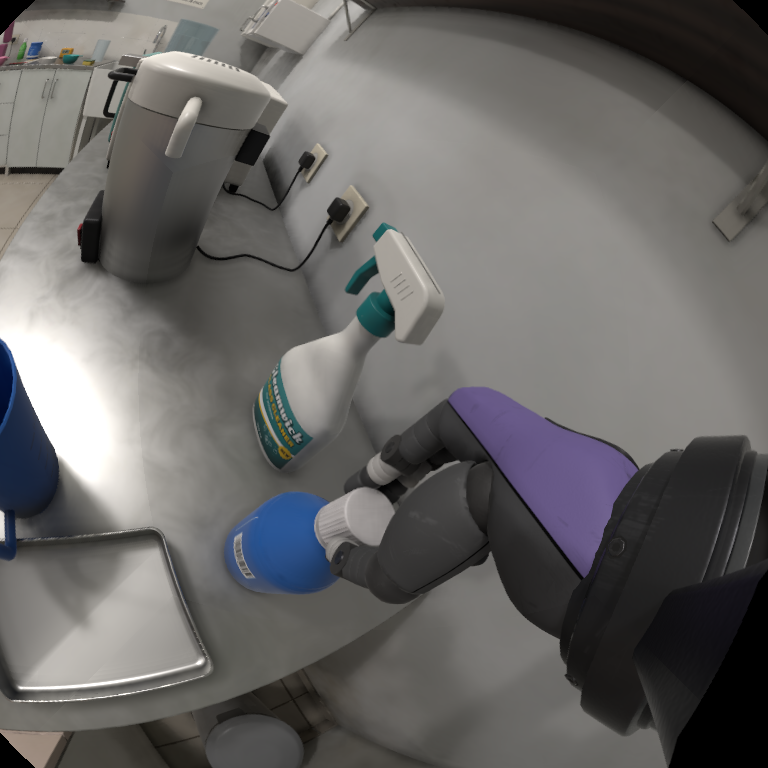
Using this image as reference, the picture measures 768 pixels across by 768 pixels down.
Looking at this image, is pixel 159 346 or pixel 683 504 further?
pixel 159 346

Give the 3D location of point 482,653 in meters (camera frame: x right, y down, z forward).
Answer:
(0.142, 0.389, 0.317)

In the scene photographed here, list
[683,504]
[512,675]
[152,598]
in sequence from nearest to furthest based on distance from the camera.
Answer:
[683,504]
[152,598]
[512,675]

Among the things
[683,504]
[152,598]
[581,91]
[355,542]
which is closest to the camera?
[683,504]

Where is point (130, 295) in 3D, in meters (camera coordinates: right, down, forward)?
(-0.347, -0.121, 0.317)

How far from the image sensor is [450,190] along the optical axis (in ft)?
1.170

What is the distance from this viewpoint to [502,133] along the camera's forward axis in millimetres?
293

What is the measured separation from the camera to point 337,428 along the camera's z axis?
287mm

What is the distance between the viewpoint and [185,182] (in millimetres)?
259

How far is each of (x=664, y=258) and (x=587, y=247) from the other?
3.25 inches

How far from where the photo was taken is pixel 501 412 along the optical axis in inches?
3.66

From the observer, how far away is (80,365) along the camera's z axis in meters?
0.233

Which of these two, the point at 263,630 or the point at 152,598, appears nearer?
the point at 152,598

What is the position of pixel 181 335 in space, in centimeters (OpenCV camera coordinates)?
(-26.6, -6.4, 34.8)

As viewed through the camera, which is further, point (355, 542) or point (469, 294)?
point (469, 294)

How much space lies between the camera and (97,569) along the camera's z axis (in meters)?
0.154

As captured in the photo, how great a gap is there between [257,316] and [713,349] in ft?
1.886

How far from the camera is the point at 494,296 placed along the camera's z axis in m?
0.326

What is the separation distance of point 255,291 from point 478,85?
0.497 m

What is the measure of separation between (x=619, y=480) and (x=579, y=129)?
0.400 meters

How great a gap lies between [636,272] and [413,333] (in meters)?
0.230

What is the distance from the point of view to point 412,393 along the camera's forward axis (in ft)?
1.348

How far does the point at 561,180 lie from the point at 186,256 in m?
0.505
